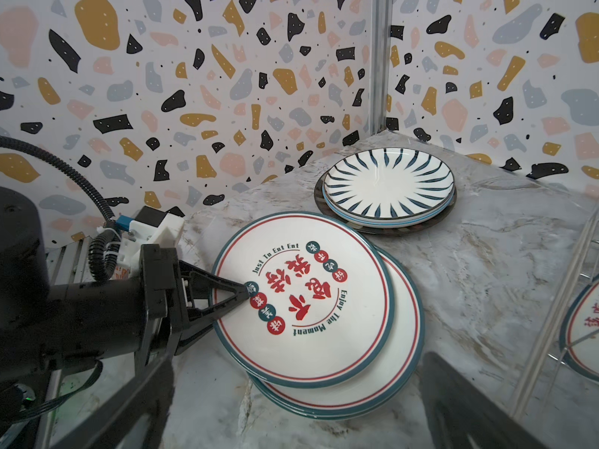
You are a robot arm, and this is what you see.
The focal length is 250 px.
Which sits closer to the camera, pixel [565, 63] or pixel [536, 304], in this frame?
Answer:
pixel [536, 304]
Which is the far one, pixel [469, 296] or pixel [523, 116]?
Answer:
pixel [523, 116]
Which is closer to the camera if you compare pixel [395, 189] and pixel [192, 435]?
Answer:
pixel [192, 435]
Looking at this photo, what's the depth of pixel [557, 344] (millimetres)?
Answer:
241
